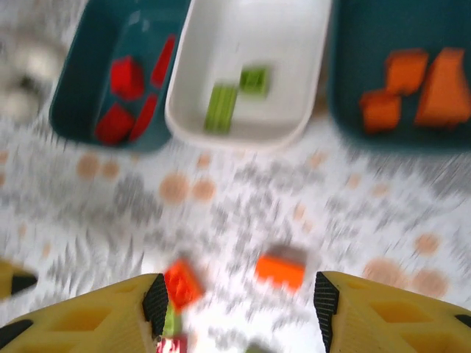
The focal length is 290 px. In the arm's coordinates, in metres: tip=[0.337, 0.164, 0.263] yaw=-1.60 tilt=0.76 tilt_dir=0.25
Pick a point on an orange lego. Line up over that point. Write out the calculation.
Orange lego: pixel (185, 290)
Going straight down, the gripper lands at: (292, 268)
Offset right in the image ~ -0.119 m
Offset up in the image ~ -0.023 m
Image right, in the arm's axes = (cos(yaw), sin(yaw)) = (cos(-1.60), sin(-1.60)) = (-0.029, -1.000)
Image up, in the arm's axes = (-sin(yaw), cos(yaw)) = (1.000, -0.029)
Move = offset right * image right + offset up * image up = -0.119 * (-0.029, -1.000) + (-0.023) * (1.000, -0.029) = (-0.020, 0.120) m
Goal = tip + move = (0.337, 0.164) + (-0.020, 0.120) = (0.317, 0.284) m
Length of the move = sqrt((-0.020)**2 + 0.120**2) = 0.122 m
Lined up before the move (within 0.02 m)? 0.122 >= 0.02, so no
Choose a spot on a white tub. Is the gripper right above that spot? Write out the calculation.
White tub: pixel (228, 34)
Going straight down, the gripper lands at: (292, 268)
Offset right in the image ~ -0.066 m
Offset up in the image ~ 0.306 m
Image right, in the arm's axes = (cos(yaw), sin(yaw)) = (cos(-1.60), sin(-1.60)) = (-0.029, -1.000)
Image up, in the arm's axes = (-sin(yaw), cos(yaw)) = (1.000, -0.029)
Move = offset right * image right + offset up * image up = -0.066 * (-0.029, -1.000) + 0.306 * (1.000, -0.029) = (0.308, 0.057) m
Goal = tip + move = (0.337, 0.164) + (0.308, 0.057) = (0.645, 0.221) m
Length of the move = sqrt(0.308**2 + 0.057**2) = 0.313 m
Lined up (within 0.02 m)? 0.313 >= 0.02, so no
